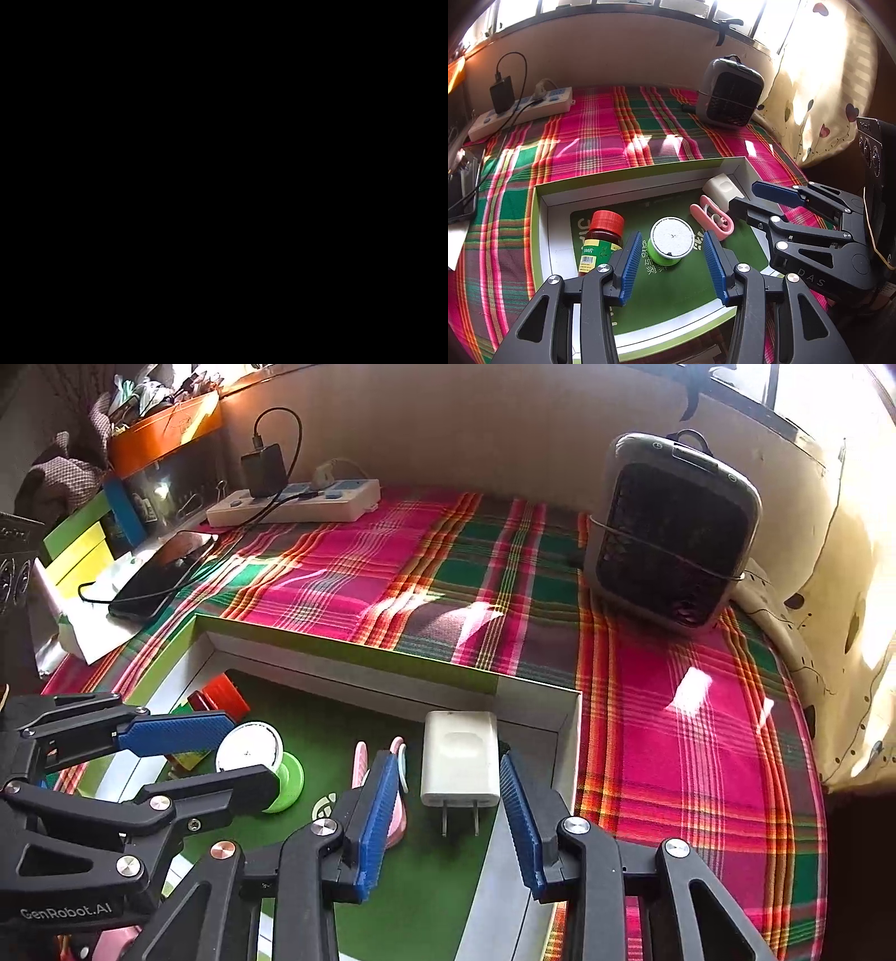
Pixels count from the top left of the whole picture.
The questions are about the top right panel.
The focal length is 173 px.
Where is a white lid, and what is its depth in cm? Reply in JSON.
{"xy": [672, 238], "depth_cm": 12.5}
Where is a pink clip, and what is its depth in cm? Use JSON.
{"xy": [713, 218], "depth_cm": 16.7}
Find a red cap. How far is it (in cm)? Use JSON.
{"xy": [607, 222], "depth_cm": 12.4}
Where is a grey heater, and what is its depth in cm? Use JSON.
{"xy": [731, 93], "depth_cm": 25.3}
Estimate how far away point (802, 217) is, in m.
0.22
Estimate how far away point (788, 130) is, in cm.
42.3
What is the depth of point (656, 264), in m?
0.14
